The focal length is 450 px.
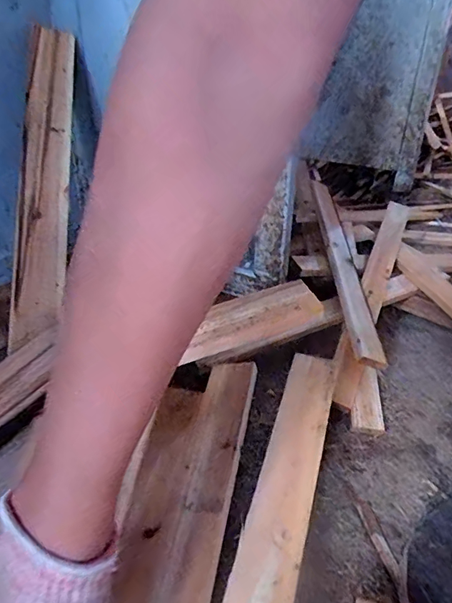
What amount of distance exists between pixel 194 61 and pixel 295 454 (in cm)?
37.2

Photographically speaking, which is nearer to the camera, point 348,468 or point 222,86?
point 222,86

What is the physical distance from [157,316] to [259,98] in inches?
3.99

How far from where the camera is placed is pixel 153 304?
20.5 centimetres

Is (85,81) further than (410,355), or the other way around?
(410,355)

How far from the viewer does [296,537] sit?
38.6 cm

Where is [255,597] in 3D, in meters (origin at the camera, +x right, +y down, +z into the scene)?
(0.022, 0.228, 0.349)

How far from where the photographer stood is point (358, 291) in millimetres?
694

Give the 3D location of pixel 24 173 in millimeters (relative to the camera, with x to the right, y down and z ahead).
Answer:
(-222, -140, 498)

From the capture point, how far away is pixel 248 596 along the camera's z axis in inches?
13.77

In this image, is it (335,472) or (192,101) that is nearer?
(192,101)

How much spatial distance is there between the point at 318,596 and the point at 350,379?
0.278 meters

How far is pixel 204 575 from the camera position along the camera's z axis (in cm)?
35.5

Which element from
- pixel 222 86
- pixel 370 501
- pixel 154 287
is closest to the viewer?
pixel 222 86

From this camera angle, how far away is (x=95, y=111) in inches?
23.81

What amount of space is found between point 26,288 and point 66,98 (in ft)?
0.829

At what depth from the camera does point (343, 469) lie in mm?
548

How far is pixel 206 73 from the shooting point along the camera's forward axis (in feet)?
0.572

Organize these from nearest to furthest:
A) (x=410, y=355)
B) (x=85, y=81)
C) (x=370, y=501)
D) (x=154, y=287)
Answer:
(x=154, y=287), (x=370, y=501), (x=85, y=81), (x=410, y=355)

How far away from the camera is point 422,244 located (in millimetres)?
1097

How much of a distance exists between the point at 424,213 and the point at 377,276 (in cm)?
59.8

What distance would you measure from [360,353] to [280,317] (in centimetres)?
21.1

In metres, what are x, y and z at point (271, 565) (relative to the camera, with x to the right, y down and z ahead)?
(0.037, 0.214, 0.368)
